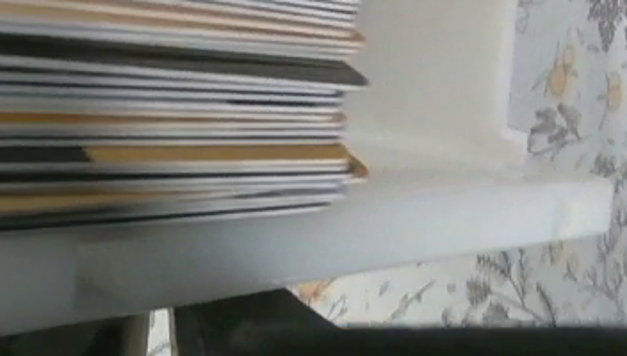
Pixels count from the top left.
**Which one is closer up, the point at (521, 18) or the point at (565, 246)? Reply in plain English.**
From the camera's viewpoint, the closer of the point at (521, 18) and the point at (565, 246) is the point at (521, 18).

**What is the distance between the camera and the point at (551, 79)? Reply in plain English.**
The depth of the point at (551, 79) is 0.294 m.

**How far is the point at (558, 283) from where the picture was taken? Reply in plain English.**
The depth at the point at (558, 283) is 0.321 m.

**So how far away from us is the point at (538, 275) in this picture? Reply in plain English.**
Relative to the camera, the point at (538, 275) sits at a depth of 0.308 m.

